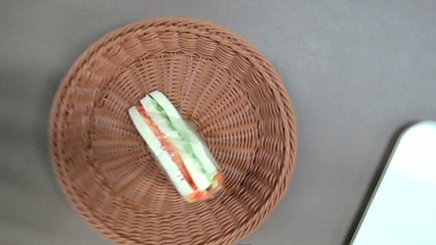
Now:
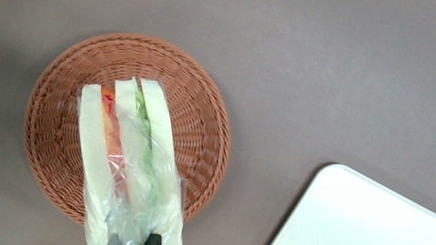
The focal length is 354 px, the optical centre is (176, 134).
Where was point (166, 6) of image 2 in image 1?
out of view
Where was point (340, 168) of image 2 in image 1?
[428, 124]
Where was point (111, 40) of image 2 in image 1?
[133, 31]
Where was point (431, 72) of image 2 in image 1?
out of view
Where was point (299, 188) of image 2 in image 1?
[378, 160]
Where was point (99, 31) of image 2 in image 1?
[113, 25]
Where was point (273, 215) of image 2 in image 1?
[353, 196]
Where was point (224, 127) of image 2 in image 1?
[285, 106]
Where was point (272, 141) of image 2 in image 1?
[338, 112]
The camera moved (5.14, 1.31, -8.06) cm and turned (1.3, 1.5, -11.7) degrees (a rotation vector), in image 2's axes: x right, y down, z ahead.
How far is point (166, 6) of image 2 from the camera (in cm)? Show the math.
Match in image 1: out of view, so can't triangulate
Depth by eye ≈ 50.6 cm
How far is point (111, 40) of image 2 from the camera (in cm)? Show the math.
Match in image 1: (133, 31)
Lens distortion: small
Corrected for the turn = (133, 31) rotated by (-1.3, -1.5, 11.7) degrees = (145, 32)
Disparity in x = 145 - 111 = 34 px
Pixels from centre = 145 - 176 = -31 px
Depth = (focal length · move right - pixels from centre · move ahead) / disparity = (354 · 5.14 - (-31) · (-8.06)) / 34 = (1819.56 - 249.86) / 34 = 1569.7 / 34 = 46.2 cm
